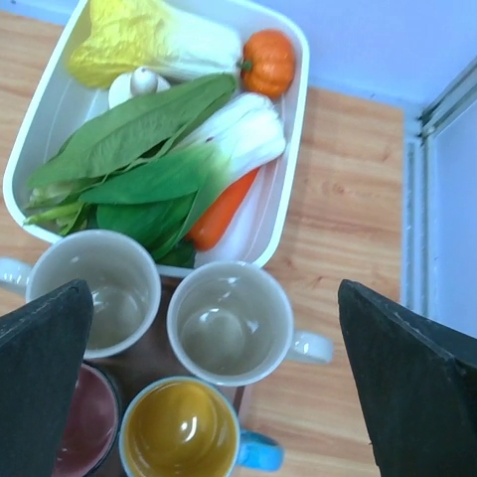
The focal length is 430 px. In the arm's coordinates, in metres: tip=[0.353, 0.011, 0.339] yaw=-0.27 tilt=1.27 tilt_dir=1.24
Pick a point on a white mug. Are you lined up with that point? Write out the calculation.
White mug: pixel (94, 255)
Where the gripper would land, going straight down: (171, 348)
Gap right in the image ≈ -0.063 m
Gap up in the image ≈ 0.076 m
Image right, in the arm's axes = (cos(yaw), sin(yaw)) = (cos(-0.27), sin(-0.27)) = (0.964, -0.267)
Image up, in the arm's axes = (-sin(yaw), cos(yaw)) = (0.267, 0.964)
Move = gap right · image right + gap up · image up = -0.063 · (0.964, -0.267) + 0.076 · (0.267, 0.964) = (-0.040, 0.090) m
Target = tip + move = (0.353, 0.011) + (-0.040, 0.090) = (0.313, 0.101) m
Distance to move = √((-0.040)² + 0.090²) = 0.098 m
Lined up (within 0.02 m)? 0.098 ≥ 0.02, so no
